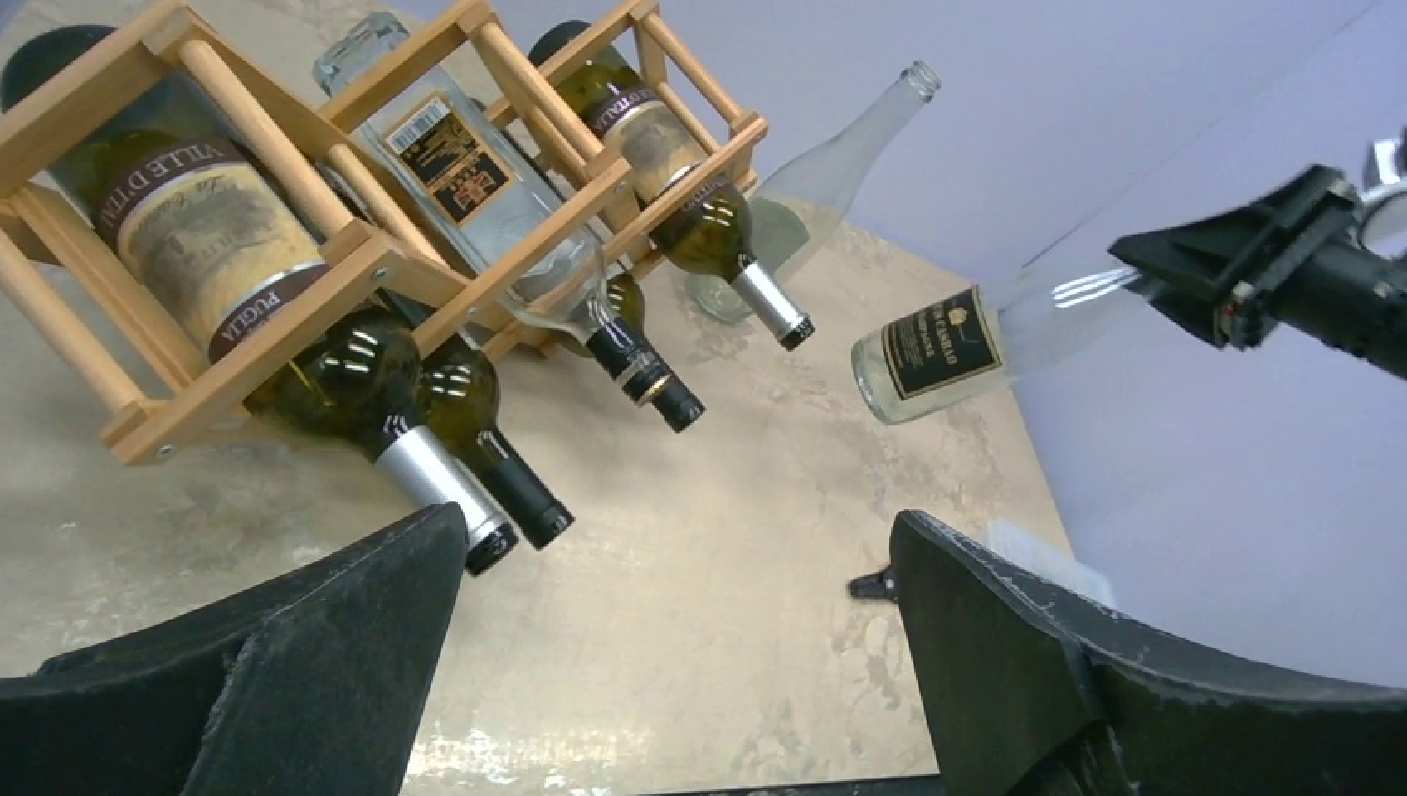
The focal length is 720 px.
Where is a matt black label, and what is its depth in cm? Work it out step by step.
Position in the image: (939, 349)
Opposite edges: (886, 362), (986, 327)
Apparent size = √((986 - 886)² + (362 - 327)²) = 106 px
True size ≈ 7.9 cm
Depth = focal length · true size / apparent size = 720 · 7.9 / 106 = 53.7 cm
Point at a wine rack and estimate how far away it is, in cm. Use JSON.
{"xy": [505, 58], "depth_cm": 38.3}
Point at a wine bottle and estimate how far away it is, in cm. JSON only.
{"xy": [198, 224], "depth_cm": 29.2}
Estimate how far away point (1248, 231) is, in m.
0.46
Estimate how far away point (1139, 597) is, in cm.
88.5
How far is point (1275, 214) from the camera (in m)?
0.45
